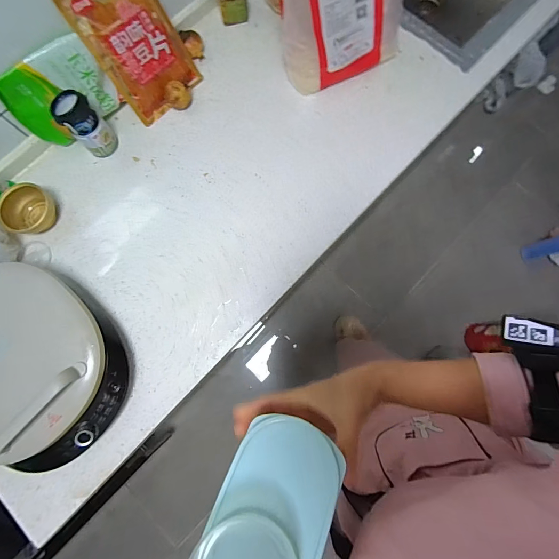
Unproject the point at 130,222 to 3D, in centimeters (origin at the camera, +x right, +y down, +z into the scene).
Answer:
(-30.9, -12.0, 66.2)

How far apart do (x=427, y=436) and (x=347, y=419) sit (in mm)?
185

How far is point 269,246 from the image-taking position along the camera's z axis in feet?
2.146

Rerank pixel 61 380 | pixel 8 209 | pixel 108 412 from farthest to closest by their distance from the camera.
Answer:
1. pixel 8 209
2. pixel 108 412
3. pixel 61 380

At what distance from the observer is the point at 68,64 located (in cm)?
57.3

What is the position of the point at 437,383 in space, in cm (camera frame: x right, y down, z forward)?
(16.6, 10.9, 35.9)

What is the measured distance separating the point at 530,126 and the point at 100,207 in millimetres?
2271

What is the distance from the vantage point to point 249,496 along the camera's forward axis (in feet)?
0.972

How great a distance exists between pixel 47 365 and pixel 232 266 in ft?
1.125

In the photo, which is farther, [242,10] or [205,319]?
[242,10]

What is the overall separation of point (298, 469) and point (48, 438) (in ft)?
1.495

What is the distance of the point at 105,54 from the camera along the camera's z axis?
0.590m

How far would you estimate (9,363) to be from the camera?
1.650ft

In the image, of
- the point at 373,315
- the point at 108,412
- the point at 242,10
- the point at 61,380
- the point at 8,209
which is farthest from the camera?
the point at 373,315

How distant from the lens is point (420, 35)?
0.746 metres

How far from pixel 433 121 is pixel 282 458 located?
72.2 centimetres

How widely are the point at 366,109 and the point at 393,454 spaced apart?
0.660 metres

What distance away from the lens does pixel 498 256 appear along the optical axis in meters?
1.530

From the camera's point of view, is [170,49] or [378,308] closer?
[170,49]

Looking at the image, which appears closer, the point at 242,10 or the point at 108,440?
the point at 108,440

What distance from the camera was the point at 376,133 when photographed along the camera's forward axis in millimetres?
701

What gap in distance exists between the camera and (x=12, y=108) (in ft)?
1.900

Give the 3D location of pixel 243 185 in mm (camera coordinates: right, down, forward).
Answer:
(-76, -199, 675)
